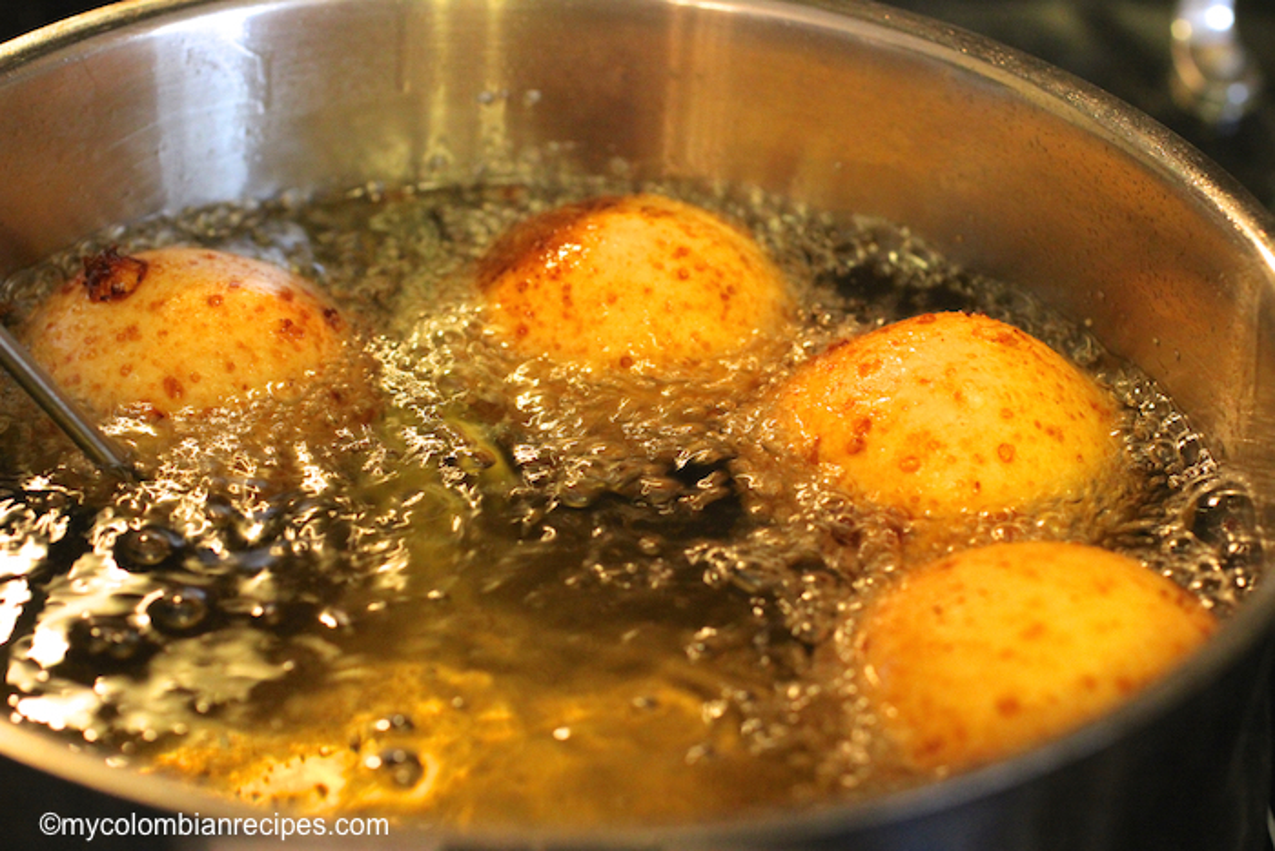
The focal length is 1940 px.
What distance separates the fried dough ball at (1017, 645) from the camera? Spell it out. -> thirty-one centimetres
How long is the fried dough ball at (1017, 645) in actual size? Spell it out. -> six centimetres
